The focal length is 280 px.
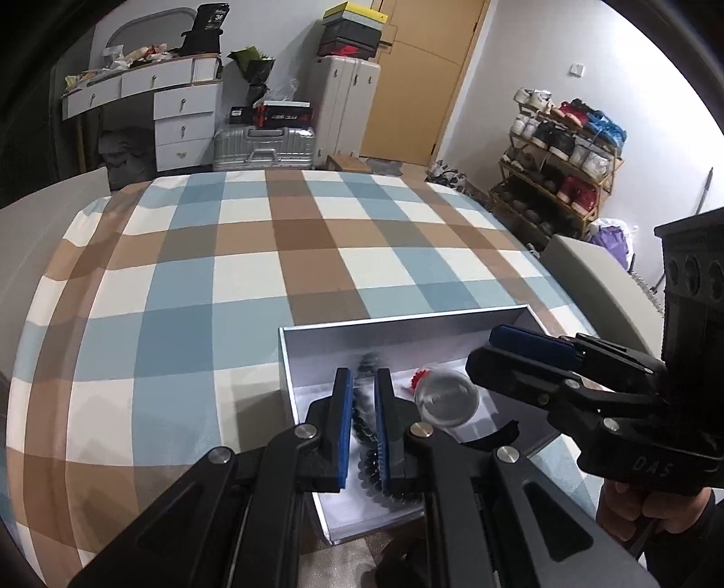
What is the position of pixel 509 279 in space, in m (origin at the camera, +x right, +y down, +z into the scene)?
(0.200, -0.041, 0.341)

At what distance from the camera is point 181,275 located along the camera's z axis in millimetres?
215

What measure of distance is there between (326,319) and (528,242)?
5.013ft

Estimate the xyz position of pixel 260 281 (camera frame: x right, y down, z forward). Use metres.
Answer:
(-0.090, -0.025, 0.233)

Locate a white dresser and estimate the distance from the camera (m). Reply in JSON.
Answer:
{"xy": [181, 118], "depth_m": 0.919}

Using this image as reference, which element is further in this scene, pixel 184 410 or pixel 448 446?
pixel 184 410

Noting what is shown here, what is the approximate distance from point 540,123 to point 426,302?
1498 mm

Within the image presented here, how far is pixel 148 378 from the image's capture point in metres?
0.146

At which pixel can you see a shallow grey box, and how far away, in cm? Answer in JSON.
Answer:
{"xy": [398, 319], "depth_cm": 14.8}

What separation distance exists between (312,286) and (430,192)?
366mm

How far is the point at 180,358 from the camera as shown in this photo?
165 mm

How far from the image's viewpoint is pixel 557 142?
3.101 ft

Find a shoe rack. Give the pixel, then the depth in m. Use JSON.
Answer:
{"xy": [557, 172], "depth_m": 1.099}

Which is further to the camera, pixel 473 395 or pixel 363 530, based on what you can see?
pixel 473 395

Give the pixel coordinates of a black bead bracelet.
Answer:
(369,471)

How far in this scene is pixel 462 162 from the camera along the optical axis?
1976mm

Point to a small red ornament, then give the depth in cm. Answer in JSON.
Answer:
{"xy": [418, 377], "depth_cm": 18.2}

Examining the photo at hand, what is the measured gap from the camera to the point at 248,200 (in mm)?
327

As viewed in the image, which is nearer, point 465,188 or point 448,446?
point 448,446

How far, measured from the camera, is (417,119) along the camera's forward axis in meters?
1.838

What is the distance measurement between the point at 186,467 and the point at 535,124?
1.751 m

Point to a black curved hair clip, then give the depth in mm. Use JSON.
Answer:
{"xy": [498, 437], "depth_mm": 159}

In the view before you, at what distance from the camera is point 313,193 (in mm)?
377
